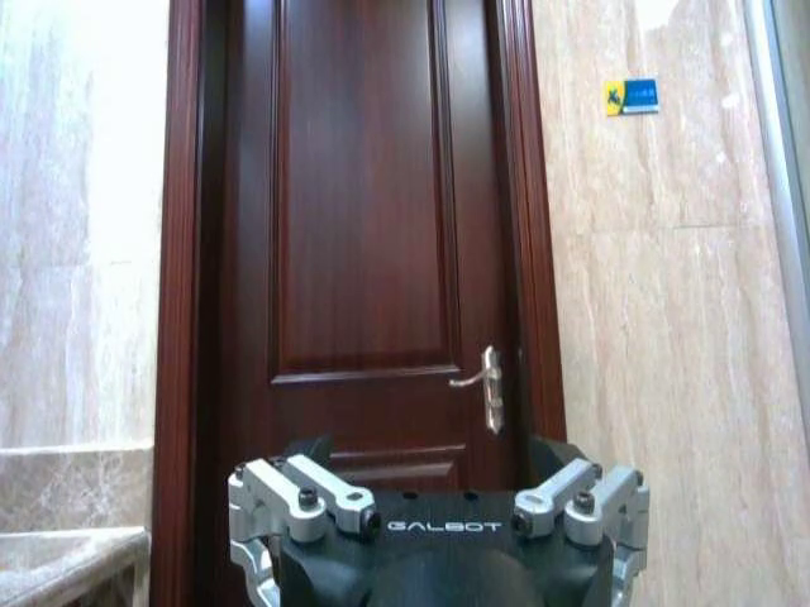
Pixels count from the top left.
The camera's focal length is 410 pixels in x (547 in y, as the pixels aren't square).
the blue-yellow sticker real-world length = 120 mm.
